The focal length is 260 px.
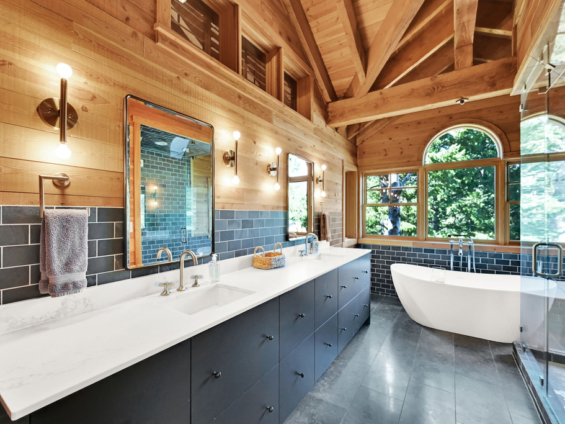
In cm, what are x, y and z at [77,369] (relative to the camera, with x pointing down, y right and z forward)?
(46, -60, 75)

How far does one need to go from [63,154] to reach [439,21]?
3949 mm

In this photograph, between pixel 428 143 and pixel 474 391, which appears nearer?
pixel 474 391

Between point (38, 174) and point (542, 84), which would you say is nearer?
point (38, 174)

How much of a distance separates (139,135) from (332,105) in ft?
9.06

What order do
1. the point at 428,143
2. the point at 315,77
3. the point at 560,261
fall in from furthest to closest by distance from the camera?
the point at 428,143, the point at 315,77, the point at 560,261

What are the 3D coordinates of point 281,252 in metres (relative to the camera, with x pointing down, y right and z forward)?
(0.38, -0.02, 2.51)

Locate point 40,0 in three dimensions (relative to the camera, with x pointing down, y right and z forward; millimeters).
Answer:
(-895, -1030, 1094)

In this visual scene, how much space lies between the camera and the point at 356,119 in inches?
135

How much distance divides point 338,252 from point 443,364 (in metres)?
1.40

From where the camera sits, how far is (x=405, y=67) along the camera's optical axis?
3.42 m

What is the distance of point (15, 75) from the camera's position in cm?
102

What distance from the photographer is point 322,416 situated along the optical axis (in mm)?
1753

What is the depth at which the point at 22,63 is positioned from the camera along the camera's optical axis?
1041 mm

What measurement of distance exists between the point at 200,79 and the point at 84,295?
1.48 m

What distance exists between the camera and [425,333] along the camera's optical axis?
2.99m

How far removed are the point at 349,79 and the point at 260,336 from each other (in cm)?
347

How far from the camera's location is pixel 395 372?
7.42 feet

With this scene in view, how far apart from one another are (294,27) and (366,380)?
3.52 metres

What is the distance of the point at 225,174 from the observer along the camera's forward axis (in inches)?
79.9

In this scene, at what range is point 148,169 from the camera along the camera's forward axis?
149cm

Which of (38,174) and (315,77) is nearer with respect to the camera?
(38,174)

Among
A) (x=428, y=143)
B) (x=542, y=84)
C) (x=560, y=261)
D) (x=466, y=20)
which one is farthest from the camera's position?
(x=428, y=143)
